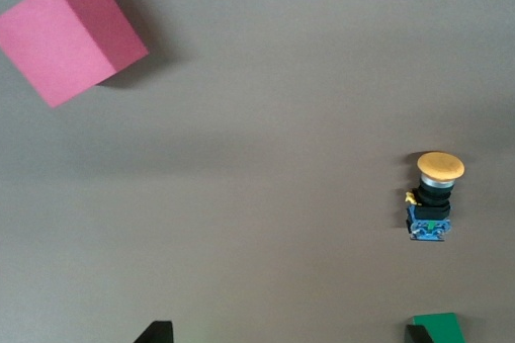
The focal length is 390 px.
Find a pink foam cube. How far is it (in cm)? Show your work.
Pixel: (69, 38)
Opposite edges: (19, 69), (117, 6)
Apparent size = √((117 - 19)² + (69 - 6)²) = 117 px
Real size ≈ 7.8 cm
Distance from the camera = focal length · real size / apparent size = 390 · 7.8 / 117 = 26.0 cm
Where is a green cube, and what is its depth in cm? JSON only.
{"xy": [442, 325], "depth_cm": 44.5}
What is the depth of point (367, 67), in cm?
30.9
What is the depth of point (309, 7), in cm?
28.7
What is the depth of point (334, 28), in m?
0.294
